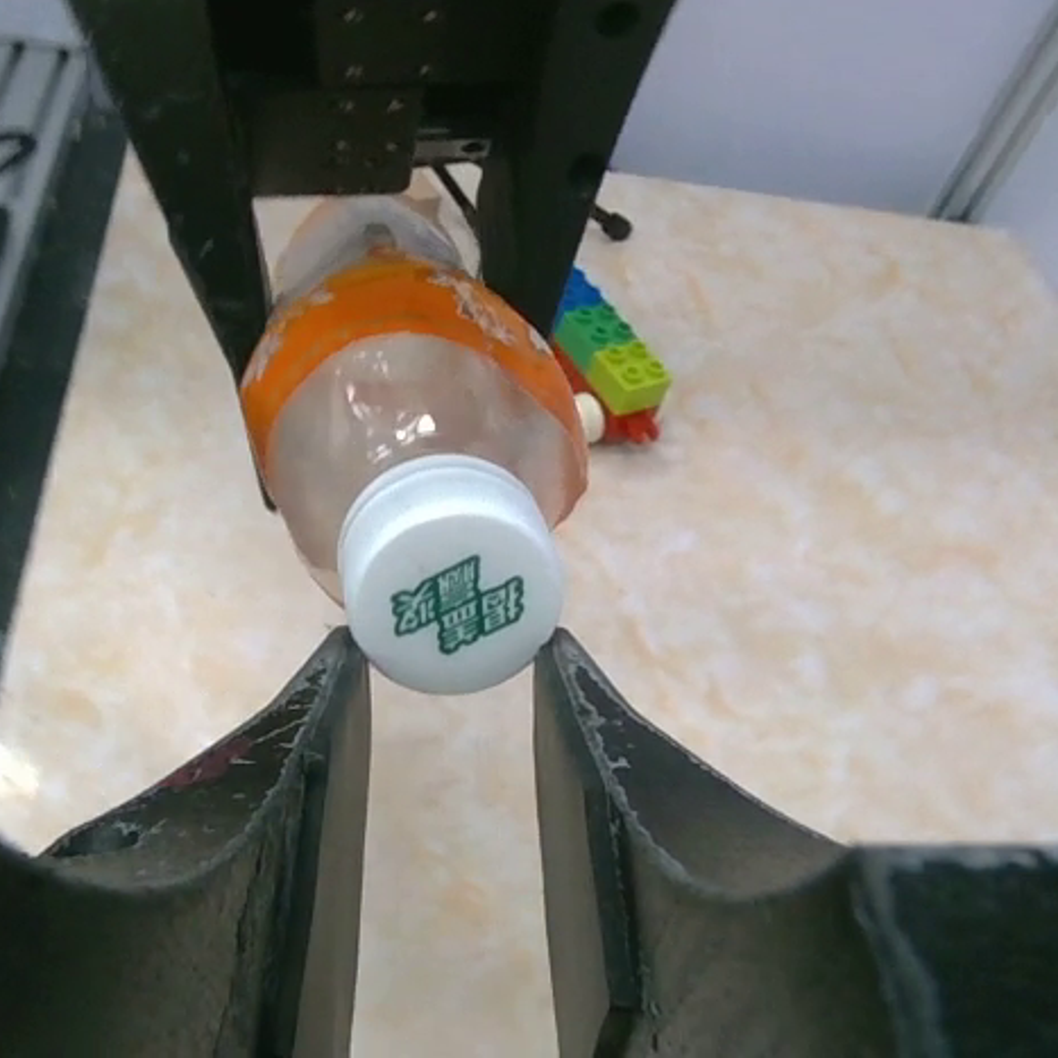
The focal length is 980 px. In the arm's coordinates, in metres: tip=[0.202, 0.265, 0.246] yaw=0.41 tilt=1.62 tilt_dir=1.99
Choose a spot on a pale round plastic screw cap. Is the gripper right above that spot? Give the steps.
Pale round plastic screw cap: pixel (445, 547)
Where the gripper would land: (456, 655)
Gap right in the picture ≈ -0.007 m
Gap up in the picture ≈ -0.002 m
Picture right, in the arm's axes = (cos(yaw), sin(yaw)) = (cos(0.41), sin(0.41)) = (0.917, 0.399)
Picture up, in the arm's axes = (-sin(yaw), cos(yaw)) = (-0.399, 0.917)
Move = gap right × picture right + gap up × picture up = -0.007 × (0.917, 0.399) + (-0.002) × (-0.399, 0.917) = (-0.006, -0.005) m
Goal = tip + move = (0.202, 0.265) + (-0.006, -0.005) = (0.196, 0.260) m
Distance to move = √((-0.006)² + (-0.005)²) = 0.008 m
Lined up (within 0.02 m)? 0.008 < 0.02, so yes
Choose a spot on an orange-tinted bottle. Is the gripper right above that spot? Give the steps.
Orange-tinted bottle: pixel (413, 422)
Where the gripper would land: (456, 655)
Gap right in the picture ≈ -0.012 m
Gap up in the picture ≈ 0.025 m
Picture right, in the arm's axes = (cos(yaw), sin(yaw)) = (cos(0.41), sin(0.41)) = (0.917, 0.399)
Picture up, in the arm's axes = (-sin(yaw), cos(yaw)) = (-0.399, 0.917)
Move = gap right × picture right + gap up × picture up = -0.012 × (0.917, 0.399) + 0.025 × (-0.399, 0.917) = (-0.021, 0.018) m
Goal = tip + move = (0.202, 0.265) + (-0.021, 0.018) = (0.181, 0.283) m
Distance to move = √((-0.021)² + 0.018²) = 0.028 m
Lined up (within 0.02 m)? 0.028 ≥ 0.02, so no
